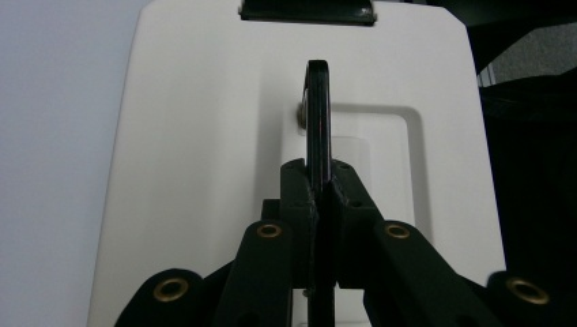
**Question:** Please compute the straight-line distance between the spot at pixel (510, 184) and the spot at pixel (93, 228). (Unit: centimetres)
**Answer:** 44.9 cm

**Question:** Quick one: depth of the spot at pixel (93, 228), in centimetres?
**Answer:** 27.9 cm

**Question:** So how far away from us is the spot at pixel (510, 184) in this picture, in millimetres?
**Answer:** 337 mm

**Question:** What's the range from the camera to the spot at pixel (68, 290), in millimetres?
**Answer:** 262 mm

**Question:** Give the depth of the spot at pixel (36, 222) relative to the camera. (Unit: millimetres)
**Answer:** 276 mm

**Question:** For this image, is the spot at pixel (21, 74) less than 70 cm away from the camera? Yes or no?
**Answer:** yes

